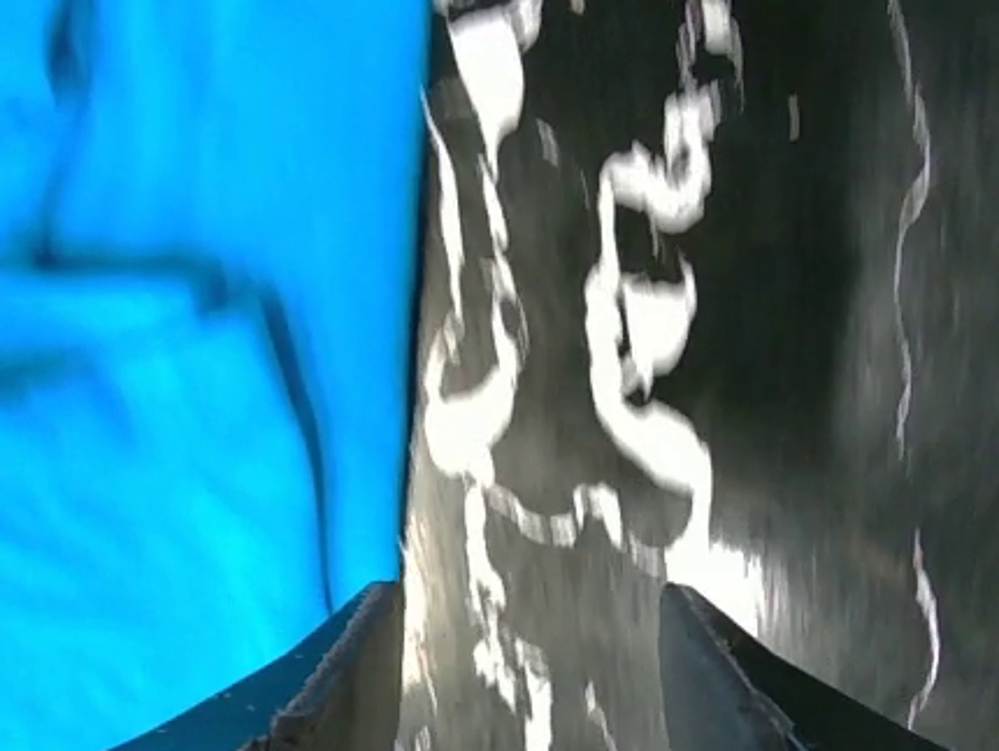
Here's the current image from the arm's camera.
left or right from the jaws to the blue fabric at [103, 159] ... Left
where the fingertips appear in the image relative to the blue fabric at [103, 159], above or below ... Below
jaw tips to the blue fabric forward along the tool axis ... 87 mm
